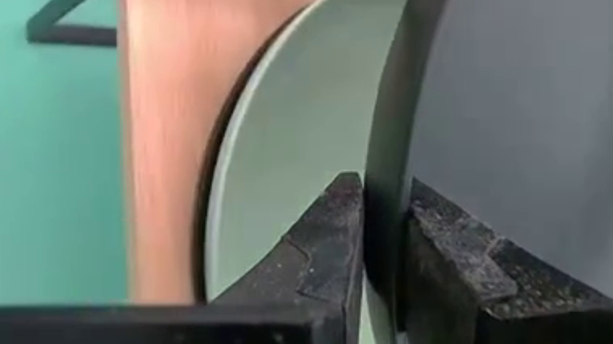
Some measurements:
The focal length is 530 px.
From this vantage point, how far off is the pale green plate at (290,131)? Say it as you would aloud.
twenty centimetres
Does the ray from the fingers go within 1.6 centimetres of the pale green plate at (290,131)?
no
